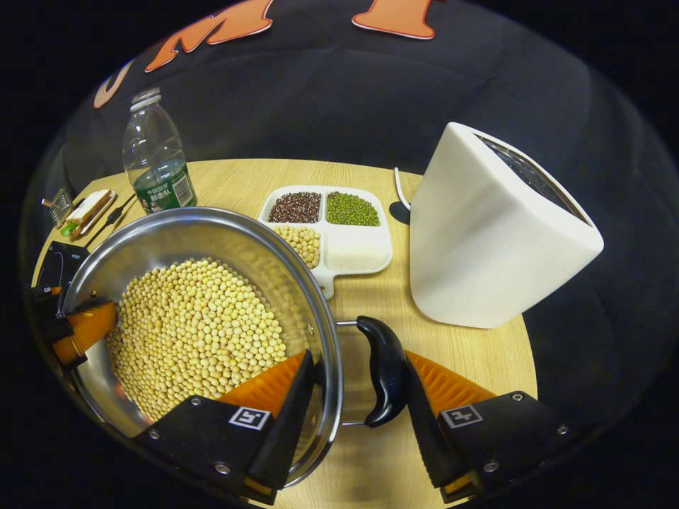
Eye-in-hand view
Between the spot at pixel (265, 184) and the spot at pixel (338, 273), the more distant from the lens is the spot at pixel (265, 184).
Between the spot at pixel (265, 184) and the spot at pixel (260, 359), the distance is 0.288 meters.
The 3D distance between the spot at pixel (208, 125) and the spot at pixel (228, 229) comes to 0.423 meters.
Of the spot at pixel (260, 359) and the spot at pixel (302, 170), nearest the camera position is the spot at pixel (260, 359).
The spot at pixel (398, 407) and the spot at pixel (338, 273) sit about 0.141 meters from each other.
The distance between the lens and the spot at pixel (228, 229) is 0.157 meters.
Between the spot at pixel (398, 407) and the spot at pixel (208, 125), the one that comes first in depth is the spot at pixel (398, 407).
